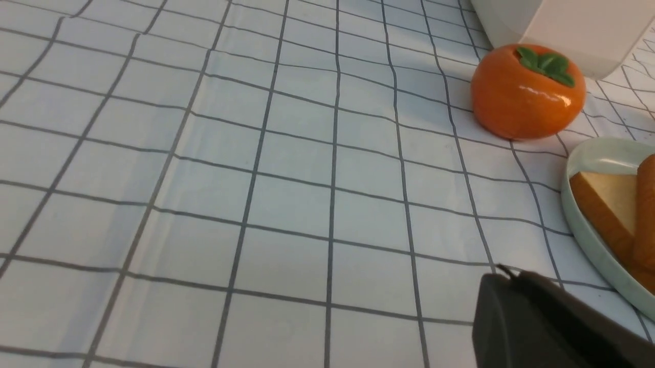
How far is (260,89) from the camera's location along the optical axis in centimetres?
32.3

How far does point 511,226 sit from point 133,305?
22.5cm

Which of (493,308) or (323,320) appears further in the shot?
(323,320)

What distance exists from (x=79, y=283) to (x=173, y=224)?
0.160 feet

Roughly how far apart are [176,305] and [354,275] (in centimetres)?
8.7

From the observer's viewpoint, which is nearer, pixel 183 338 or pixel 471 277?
pixel 183 338

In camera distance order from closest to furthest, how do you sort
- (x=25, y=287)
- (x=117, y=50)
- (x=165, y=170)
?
(x=25, y=287)
(x=165, y=170)
(x=117, y=50)

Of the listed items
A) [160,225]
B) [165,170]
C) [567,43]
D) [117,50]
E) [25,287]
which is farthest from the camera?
[567,43]

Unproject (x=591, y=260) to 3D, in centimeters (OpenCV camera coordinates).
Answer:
(16.4, 4.4, 29.2)

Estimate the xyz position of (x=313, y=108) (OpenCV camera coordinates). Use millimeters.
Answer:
(-12, -58, 325)

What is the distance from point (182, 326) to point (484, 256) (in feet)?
0.562

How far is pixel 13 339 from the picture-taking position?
0.571 ft

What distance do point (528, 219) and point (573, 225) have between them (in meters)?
0.029

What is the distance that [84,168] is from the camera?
0.237 m

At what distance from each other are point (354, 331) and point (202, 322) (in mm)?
69

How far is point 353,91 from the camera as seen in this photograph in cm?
35.3

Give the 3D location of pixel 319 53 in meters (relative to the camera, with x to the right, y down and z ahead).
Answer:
(-0.009, -0.111, 0.376)

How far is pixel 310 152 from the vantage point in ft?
0.961

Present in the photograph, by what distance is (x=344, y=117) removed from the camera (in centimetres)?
32.8

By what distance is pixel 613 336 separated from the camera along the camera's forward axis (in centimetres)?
8.7

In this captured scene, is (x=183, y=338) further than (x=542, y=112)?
No

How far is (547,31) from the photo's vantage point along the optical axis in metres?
0.403

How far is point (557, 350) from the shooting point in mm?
85
